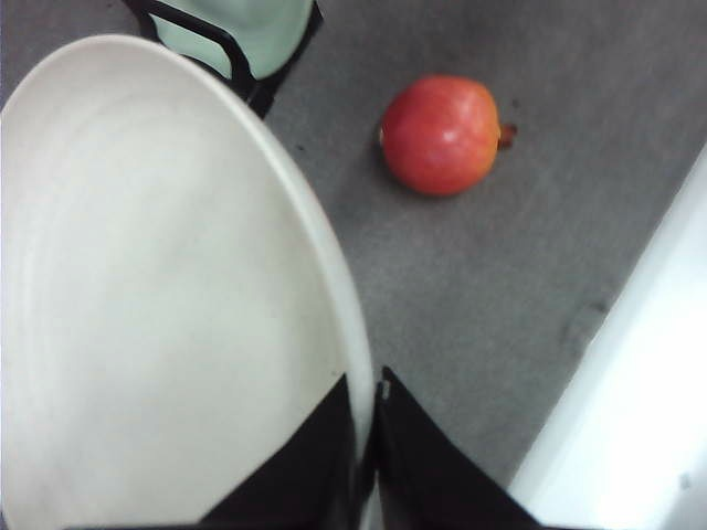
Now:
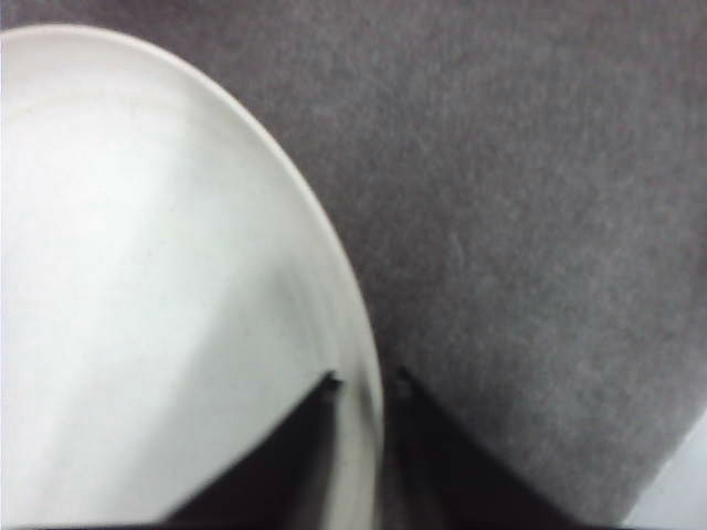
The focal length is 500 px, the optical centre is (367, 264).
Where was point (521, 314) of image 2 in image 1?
[502, 355]
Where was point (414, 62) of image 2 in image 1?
[463, 265]
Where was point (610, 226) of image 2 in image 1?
[530, 325]
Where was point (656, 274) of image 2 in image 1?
[545, 342]
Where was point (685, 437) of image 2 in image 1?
[557, 397]
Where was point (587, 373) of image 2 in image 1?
[524, 376]
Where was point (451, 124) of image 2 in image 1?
[476, 287]
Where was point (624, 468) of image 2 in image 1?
[538, 409]
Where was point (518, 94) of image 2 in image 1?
[499, 279]
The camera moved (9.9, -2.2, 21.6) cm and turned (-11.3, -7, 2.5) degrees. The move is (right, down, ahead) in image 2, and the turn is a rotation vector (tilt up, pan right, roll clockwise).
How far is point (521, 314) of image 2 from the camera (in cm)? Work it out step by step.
In image 1: (502, 355)
Lens distortion: small
Corrected for the turn = (502, 355) rotated by (11.3, 7, -2.5) degrees = (569, 250)
Parallax in y = 250 - 314 = -64 px
Pixels from centre = 250 - 264 = -14 px
Depth = (focal length · move down - pixels from centre · move ahead) / parallax = (500 · (-2.2) - (-14) · 21.6) / (-64) = (-1100 - (-302.4)) / (-64) = -797.6 / (-64) = 12.5 cm
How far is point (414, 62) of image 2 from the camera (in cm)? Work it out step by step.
In image 1: (463, 265)
Lens distortion: small
Corrected for the turn = (463, 265) rotated by (11.3, 7, -2.5) degrees = (529, 158)
Parallax in x = 529 - 414 = 115 px
Pixels from centre = 529 - 367 = 162 px
Depth = (focal length · move right - pixels from centre · move ahead) / parallax = (500 · 9.9 - 162 · 21.6) / 115 = (4950 - 3499.2) / 115 = 1450.8 / 115 = 12.6 cm
